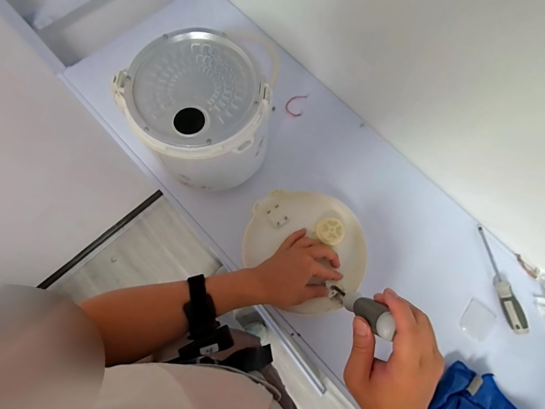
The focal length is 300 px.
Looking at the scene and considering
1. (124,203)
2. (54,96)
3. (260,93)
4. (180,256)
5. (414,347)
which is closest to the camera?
(414,347)

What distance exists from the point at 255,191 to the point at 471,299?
0.440 meters

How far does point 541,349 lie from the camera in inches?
20.27

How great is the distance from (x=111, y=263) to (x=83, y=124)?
75.4 centimetres

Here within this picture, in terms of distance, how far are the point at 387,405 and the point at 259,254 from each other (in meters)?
0.278

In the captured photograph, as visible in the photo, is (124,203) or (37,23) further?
(124,203)

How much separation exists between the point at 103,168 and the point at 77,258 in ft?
1.737

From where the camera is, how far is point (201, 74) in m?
0.428

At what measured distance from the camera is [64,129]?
3.390ft

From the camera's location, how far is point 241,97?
1.370ft

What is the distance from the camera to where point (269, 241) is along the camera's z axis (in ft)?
1.691

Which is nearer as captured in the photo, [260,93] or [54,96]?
[260,93]

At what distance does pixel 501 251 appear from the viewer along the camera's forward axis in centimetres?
57.0

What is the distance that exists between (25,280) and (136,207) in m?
0.529

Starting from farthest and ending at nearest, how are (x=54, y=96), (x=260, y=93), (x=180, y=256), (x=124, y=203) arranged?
(x=180, y=256), (x=124, y=203), (x=54, y=96), (x=260, y=93)

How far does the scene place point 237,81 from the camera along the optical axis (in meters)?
0.424

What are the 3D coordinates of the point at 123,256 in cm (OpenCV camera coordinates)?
(-76.5, 26.7, 153.7)

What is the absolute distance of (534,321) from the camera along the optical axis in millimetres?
525

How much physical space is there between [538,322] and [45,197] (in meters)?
1.471

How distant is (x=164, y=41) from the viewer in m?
0.428

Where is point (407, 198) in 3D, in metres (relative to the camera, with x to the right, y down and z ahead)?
(0.260, -0.011, 0.575)

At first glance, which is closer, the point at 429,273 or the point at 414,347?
the point at 414,347

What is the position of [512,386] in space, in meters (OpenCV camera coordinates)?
(0.406, 0.307, 0.506)
